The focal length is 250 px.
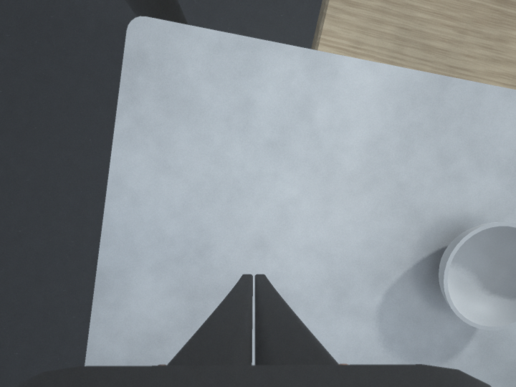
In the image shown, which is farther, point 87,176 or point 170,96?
point 87,176

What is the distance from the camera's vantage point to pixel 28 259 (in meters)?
1.109

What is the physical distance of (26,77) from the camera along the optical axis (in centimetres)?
104.3

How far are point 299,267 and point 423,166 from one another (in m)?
0.129

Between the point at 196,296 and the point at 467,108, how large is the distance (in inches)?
10.37

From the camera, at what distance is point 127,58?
0.610 feet

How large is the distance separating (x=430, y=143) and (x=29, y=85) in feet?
4.750

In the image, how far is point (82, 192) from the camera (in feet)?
3.577

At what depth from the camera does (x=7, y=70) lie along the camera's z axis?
103.9 centimetres

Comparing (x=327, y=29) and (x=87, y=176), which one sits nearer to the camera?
(x=327, y=29)

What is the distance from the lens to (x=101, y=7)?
1.028m

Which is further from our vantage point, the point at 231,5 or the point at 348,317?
the point at 231,5

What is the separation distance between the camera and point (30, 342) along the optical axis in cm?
114.2

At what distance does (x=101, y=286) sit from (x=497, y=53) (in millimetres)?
365

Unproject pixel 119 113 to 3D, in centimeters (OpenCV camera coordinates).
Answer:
(-10.5, -6.1, 18.9)

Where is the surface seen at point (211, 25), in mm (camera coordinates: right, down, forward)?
(-194, -704, 1046)

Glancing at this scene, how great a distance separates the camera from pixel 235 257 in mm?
201
